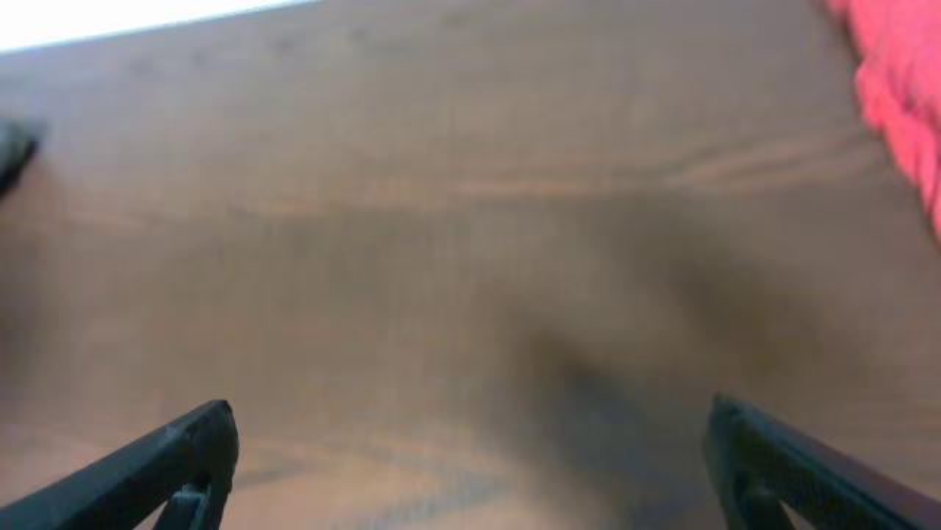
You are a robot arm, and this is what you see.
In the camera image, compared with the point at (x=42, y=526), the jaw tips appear higher.
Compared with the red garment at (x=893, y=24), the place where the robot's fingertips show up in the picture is lower.
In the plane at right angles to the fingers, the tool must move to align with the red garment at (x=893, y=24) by 282 mm to the right and 85 mm up.
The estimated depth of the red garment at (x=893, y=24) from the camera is 316 mm.
